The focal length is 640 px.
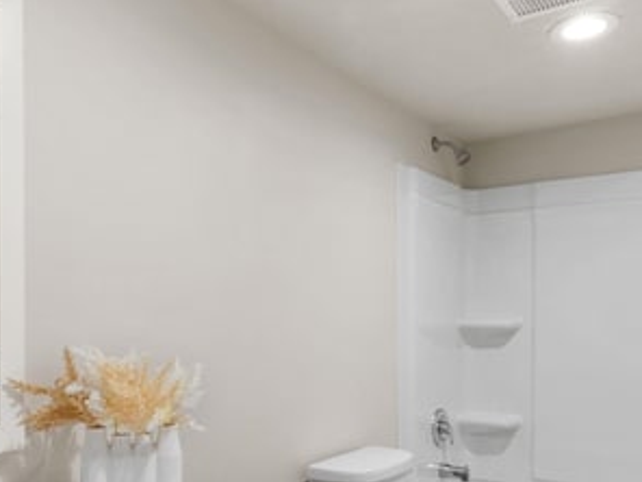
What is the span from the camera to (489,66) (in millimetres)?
2680

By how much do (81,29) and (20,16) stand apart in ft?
0.58

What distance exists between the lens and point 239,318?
6.58 ft

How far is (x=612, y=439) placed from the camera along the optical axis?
3110 mm

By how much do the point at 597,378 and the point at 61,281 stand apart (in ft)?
8.78

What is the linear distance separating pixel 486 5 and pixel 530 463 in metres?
2.25

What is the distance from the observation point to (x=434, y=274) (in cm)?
322

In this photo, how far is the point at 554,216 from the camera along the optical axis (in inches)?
135

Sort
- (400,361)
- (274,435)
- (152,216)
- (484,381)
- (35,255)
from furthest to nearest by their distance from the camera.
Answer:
(484,381) → (400,361) → (274,435) → (152,216) → (35,255)

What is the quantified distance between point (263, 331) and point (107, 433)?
0.83m

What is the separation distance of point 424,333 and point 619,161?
1.28 metres

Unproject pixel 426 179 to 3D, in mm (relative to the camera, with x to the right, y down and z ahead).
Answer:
(492, -276, 3181)

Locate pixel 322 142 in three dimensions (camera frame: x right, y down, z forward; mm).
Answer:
(-4, -357, 2503)

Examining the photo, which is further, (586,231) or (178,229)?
(586,231)

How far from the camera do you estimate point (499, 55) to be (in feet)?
8.47

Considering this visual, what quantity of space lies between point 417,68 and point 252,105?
0.82 meters

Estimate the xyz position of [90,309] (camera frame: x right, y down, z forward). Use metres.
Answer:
(-0.57, 0.17, 1.53)

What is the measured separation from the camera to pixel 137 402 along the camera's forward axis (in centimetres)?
133

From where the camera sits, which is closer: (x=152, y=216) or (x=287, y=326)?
(x=152, y=216)

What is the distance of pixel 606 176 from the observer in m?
3.32

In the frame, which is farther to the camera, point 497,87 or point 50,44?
point 497,87

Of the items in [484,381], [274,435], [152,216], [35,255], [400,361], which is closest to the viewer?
[35,255]

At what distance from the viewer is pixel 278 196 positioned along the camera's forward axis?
224 centimetres
